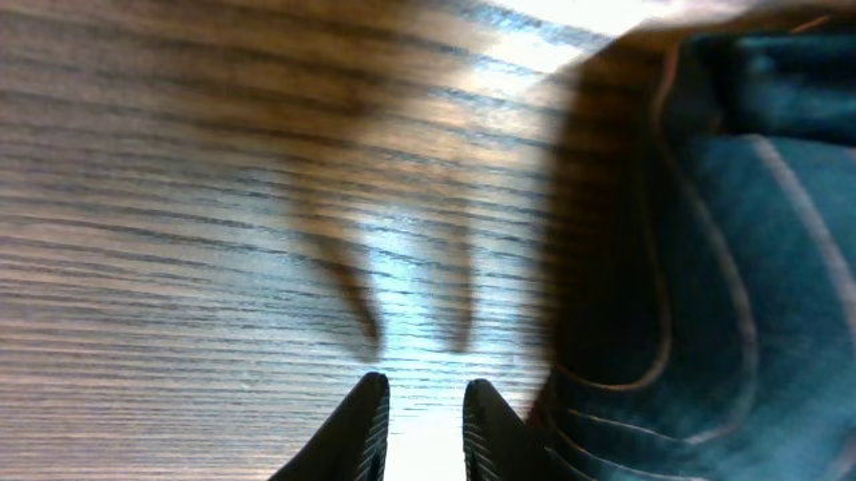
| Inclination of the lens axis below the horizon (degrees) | 54 deg |
